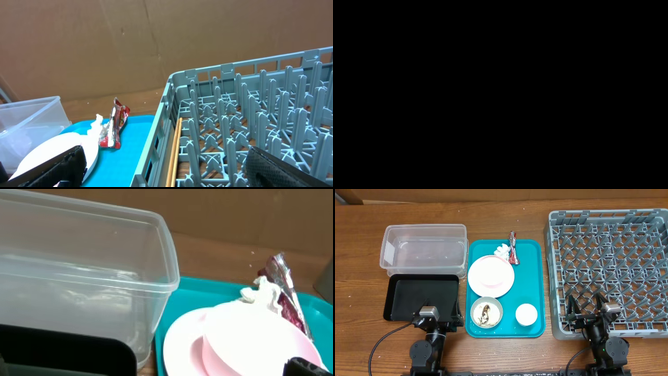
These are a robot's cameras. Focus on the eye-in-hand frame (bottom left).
depth of the surface at <192, 246>: 59.1 centimeters
foreground pick, the plate at <186, 361> vs the surface at <86, 191>: The plate at <186, 361>
est. distance the surface at <192, 246> to the plate at <186, 361>: 32.4 centimeters
the surface at <90, 331> distance to camera: 26.9 centimeters
lens-to-surface at <230, 361> distance: 29.4 centimeters
the surface at <306, 351> z distance from camera: 31.2 centimeters
viewer distance to the surface at <110, 329>: 26.9 centimeters
